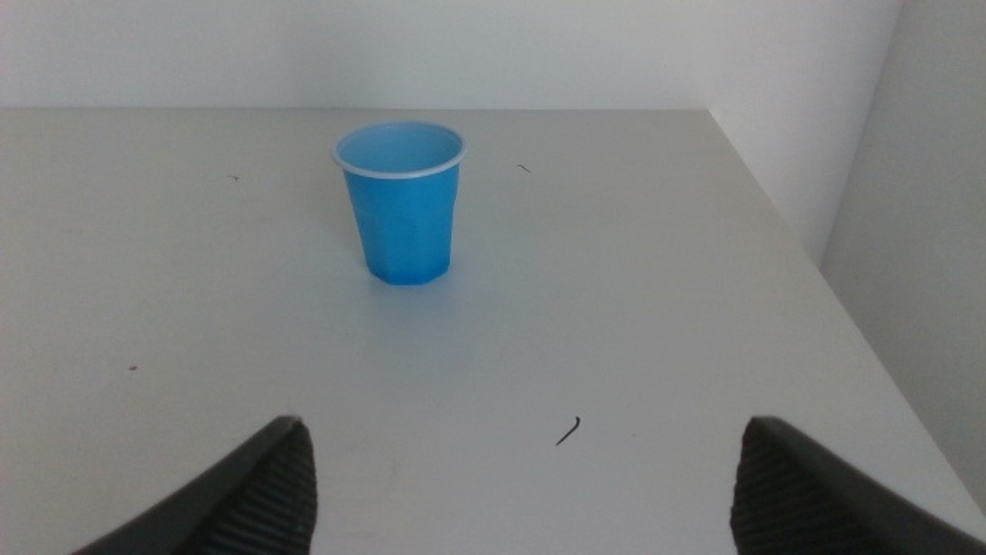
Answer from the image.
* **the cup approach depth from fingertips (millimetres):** 301
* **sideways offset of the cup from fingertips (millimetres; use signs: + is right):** -63
